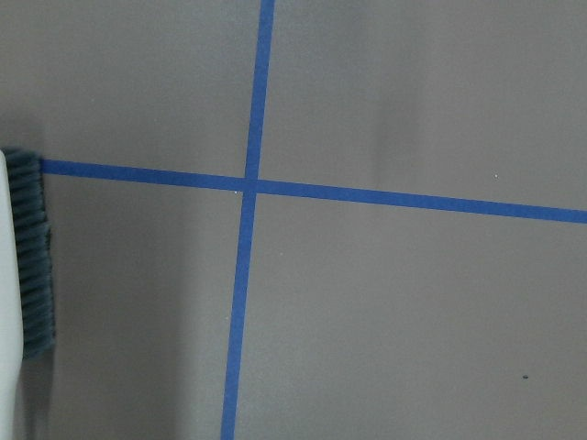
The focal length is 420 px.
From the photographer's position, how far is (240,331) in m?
0.318

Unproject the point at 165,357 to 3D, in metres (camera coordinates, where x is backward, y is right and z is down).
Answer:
(-0.313, -0.095, 0.102)

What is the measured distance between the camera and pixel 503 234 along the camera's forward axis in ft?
1.087

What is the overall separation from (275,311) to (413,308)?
106mm

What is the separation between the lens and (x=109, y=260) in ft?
1.010

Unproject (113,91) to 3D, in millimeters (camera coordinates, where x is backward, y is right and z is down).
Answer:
(-304, -130, -91)

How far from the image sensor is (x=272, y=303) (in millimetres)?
319

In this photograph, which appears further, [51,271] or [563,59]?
[563,59]

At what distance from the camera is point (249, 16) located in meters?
0.310

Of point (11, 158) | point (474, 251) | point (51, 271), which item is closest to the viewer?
point (11, 158)

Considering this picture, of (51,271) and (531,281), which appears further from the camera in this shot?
(531,281)

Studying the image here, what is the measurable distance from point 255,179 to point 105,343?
163 millimetres

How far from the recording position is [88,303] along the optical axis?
12.12 inches

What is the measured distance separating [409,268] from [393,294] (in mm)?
24

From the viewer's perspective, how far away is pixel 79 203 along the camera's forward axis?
0.305 metres

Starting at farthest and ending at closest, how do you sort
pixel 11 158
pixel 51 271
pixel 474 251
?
pixel 474 251, pixel 51 271, pixel 11 158

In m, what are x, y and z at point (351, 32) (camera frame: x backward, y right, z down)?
(-0.316, 0.043, -0.139)

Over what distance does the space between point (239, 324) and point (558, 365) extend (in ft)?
0.841

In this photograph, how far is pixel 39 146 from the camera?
301mm

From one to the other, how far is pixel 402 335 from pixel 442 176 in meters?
0.127

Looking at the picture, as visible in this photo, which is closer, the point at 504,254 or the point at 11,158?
the point at 11,158

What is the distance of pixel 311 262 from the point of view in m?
0.320

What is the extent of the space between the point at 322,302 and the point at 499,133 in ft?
0.620
